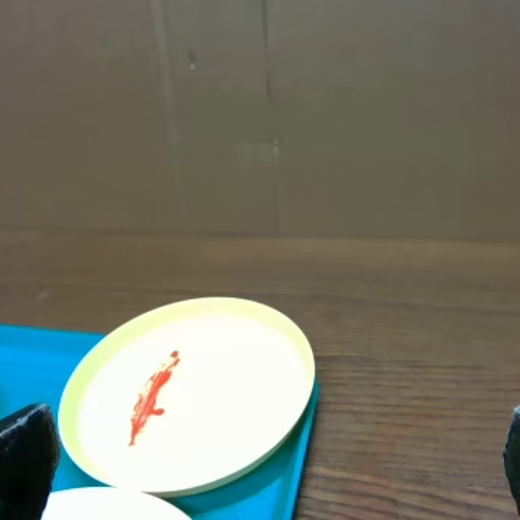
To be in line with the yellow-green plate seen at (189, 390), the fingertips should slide 2.8 inches left.
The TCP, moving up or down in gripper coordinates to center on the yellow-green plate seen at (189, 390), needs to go 7.0 inches down.
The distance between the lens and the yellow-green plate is 14.6 inches.
